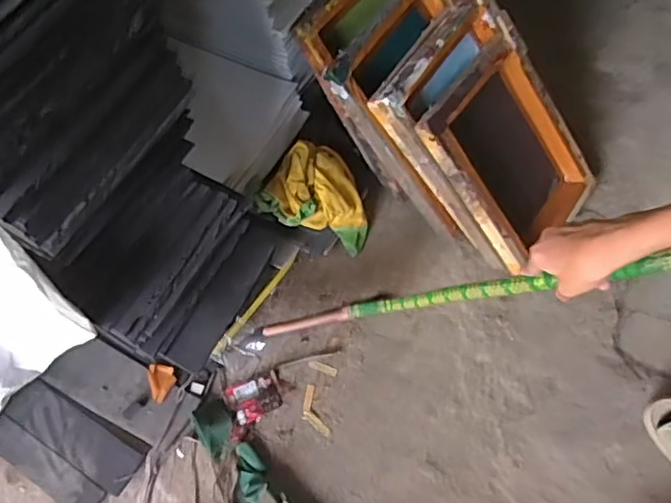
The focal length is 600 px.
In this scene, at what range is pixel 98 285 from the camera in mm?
965

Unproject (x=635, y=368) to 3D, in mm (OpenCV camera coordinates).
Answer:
(591, 230, 1179)

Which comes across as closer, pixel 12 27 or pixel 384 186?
pixel 12 27

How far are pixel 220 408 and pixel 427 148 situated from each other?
627mm

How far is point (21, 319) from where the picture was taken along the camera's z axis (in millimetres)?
1028

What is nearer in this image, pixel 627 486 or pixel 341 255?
pixel 627 486

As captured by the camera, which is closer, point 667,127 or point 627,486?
point 627,486

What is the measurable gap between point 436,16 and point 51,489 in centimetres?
119.1

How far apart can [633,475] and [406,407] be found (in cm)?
42.1

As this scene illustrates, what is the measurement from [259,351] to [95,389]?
32.8 centimetres

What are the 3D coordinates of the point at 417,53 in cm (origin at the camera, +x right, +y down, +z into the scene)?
(15.5, -37.2, 112.5)

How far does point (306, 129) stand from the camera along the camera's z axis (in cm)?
131.9

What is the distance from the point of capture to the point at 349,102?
1.121 metres

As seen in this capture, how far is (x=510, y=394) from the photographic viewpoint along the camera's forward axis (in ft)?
3.816

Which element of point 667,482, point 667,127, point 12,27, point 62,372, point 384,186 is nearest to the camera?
point 12,27

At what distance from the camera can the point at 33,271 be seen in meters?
0.810

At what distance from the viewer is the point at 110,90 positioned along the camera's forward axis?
710 mm

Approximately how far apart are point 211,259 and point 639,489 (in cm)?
86.6

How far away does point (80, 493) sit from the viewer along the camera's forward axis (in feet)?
3.626

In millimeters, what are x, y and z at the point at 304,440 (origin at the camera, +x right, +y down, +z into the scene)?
(-58, 357, 1131)

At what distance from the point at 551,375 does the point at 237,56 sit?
0.916 metres

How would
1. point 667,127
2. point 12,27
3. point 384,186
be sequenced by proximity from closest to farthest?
point 12,27, point 384,186, point 667,127

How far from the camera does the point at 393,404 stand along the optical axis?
1.173 meters
